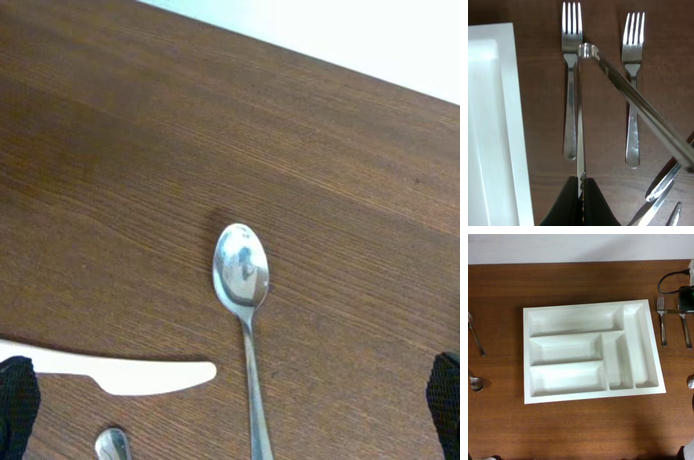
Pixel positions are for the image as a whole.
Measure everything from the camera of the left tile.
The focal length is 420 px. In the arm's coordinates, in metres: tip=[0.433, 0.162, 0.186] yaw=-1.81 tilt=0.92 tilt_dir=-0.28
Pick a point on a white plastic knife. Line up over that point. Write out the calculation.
White plastic knife: at (82, 368)
Going straight down, the gripper lands at: (217, 417)
Offset right in the picture: about -0.090 m
Offset up in the picture: about 0.028 m
Picture right, in the arm's axes = (cos(yaw), sin(yaw)) = (cos(-1.81), sin(-1.81)) = (-0.237, -0.972)
Picture up, in the arm's axes = (-sin(yaw), cos(yaw)) = (0.972, -0.237)
Move = offset right * picture right + offset up * picture up = -0.090 * (-0.237, -0.972) + 0.028 * (0.972, -0.237) = (0.049, 0.081) m
Target = tip + move = (0.433, 0.162) + (0.049, 0.081) = (0.482, 0.243) m
Length of the move = sqrt(0.049^2 + 0.081^2) = 0.095 m
Lined up already (within 0.02 m)? 0.095 >= 0.02, so no
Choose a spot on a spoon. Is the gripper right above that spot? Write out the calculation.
Spoon: at (241, 276)
Going straight down, the gripper lands at: (217, 417)
Offset right in the picture: about 0.016 m
Offset up in the picture: about 0.091 m
Picture right, in the arm's axes = (cos(yaw), sin(yaw)) = (cos(-1.81), sin(-1.81)) = (-0.237, -0.972)
Picture up, in the arm's axes = (-sin(yaw), cos(yaw)) = (0.972, -0.237)
Move = offset right * picture right + offset up * picture up = 0.016 * (-0.237, -0.972) + 0.091 * (0.972, -0.237) = (0.085, -0.037) m
Target = tip + move = (0.433, 0.162) + (0.085, -0.037) = (0.518, 0.125) m
Length of the move = sqrt(0.085^2 + (-0.037)^2) = 0.093 m
Lined up (within 0.02 m)? 0.093 >= 0.02, so no
